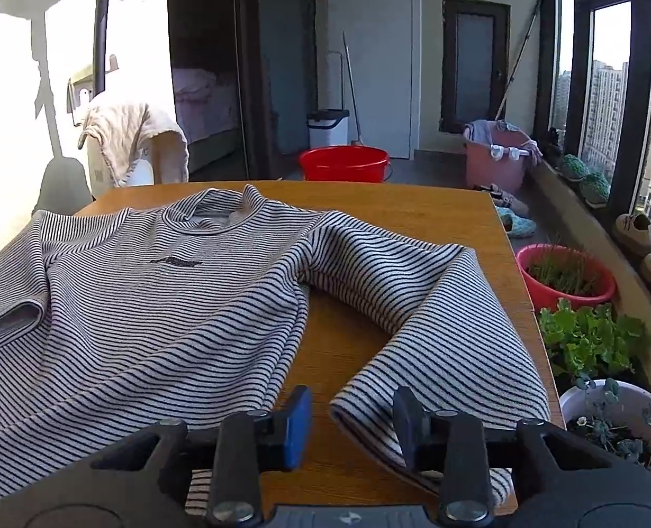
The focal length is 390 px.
estimated 3D distance, the point at (392, 140) to the sweater at (161, 304) (cm):
250.6
distance from camera to the sweater at (161, 304) (cm):
27.9
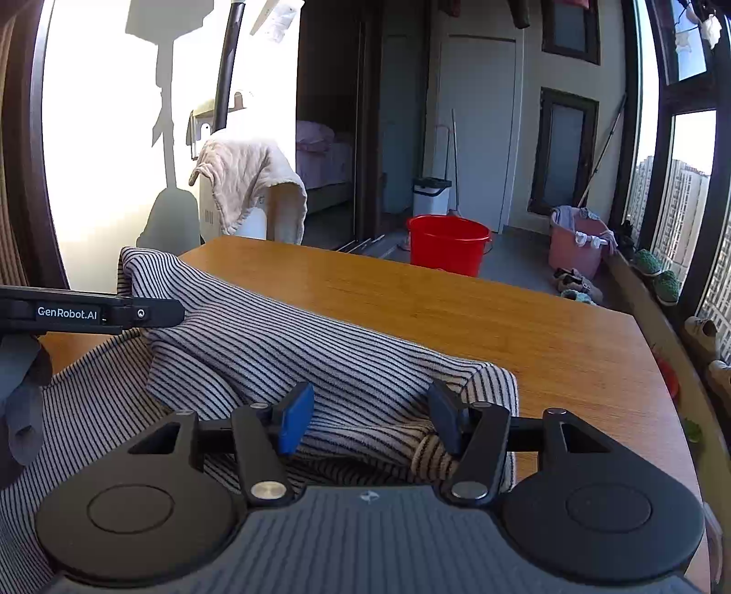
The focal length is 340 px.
estimated 3D distance, the point at (584, 299) to the wooden table at (503, 302) (cm):
132.6
distance from camera to the wooden table at (503, 302) (cm):
33.7
